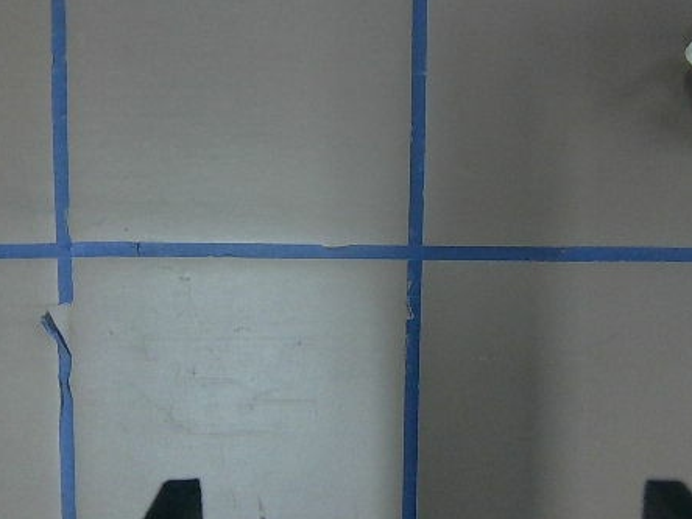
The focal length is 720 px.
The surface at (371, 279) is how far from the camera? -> approximately 19.7 inches
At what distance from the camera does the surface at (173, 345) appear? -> approximately 20.0 inches
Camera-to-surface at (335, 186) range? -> approximately 19.4 inches
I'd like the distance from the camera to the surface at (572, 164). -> approximately 19.2 inches
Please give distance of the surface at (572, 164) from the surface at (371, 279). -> approximately 6.2 inches
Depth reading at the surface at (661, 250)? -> approximately 19.4 inches
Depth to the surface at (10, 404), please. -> approximately 20.2 inches
